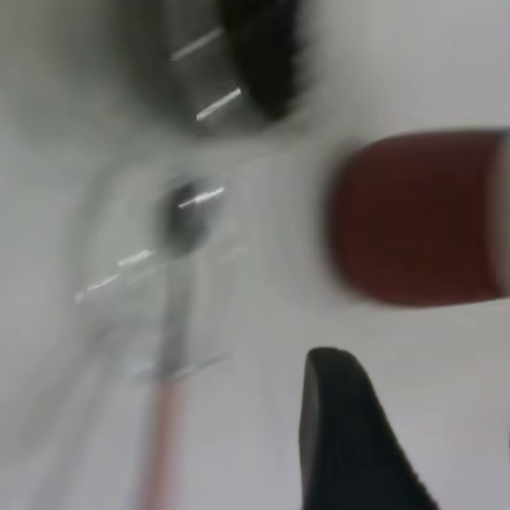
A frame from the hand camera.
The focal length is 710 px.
**What's the minimum gripper opening that fits around the red cup?
(A) 82 mm (B) 175 mm (C) 18 mm (D) 39 mm**
(A) 82 mm

**Depth reading at the red cup?
(A) 205 mm (B) 347 mm**
(B) 347 mm

